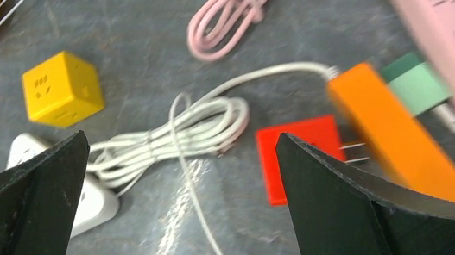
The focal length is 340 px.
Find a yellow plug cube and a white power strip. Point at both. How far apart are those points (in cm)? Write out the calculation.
Yellow plug cube: pixel (62, 92), depth: about 34.6 cm
White power strip: pixel (98, 202), depth: about 32.8 cm
Gap across the image: about 11.6 cm
Depth gap = 34.6 - 32.8 = 1.8 cm
Distance = sqrt(gap across the image^2 + depth gap^2) = sqrt(11.6^2 + 1.8^2) = 11.7 cm
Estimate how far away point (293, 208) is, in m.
0.129
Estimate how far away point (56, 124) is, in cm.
38.3
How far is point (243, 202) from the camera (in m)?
0.312
